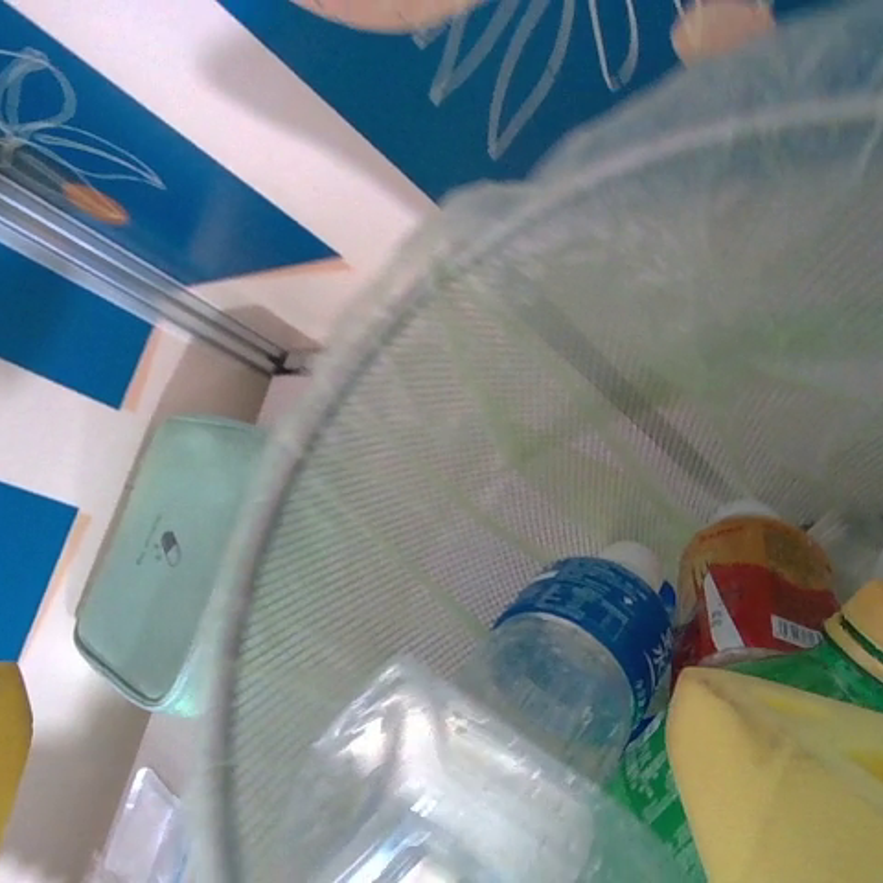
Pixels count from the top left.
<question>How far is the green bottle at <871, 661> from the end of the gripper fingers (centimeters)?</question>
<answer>Around 16.8 centimeters</answer>
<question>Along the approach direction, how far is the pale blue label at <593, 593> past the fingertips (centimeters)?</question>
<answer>Around 15.2 centimeters</answer>
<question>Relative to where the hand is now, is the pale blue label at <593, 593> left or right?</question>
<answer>Right</answer>
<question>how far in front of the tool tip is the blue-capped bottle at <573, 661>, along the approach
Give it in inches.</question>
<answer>Around 5.1 inches</answer>
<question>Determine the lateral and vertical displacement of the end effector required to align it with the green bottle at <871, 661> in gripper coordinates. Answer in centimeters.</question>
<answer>Right 13.7 centimeters, down 6.3 centimeters</answer>
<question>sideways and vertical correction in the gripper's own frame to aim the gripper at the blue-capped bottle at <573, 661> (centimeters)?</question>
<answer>Right 8.2 centimeters, down 11.5 centimeters</answer>
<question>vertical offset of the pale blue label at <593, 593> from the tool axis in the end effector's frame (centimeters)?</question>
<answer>Down 10.3 centimeters</answer>
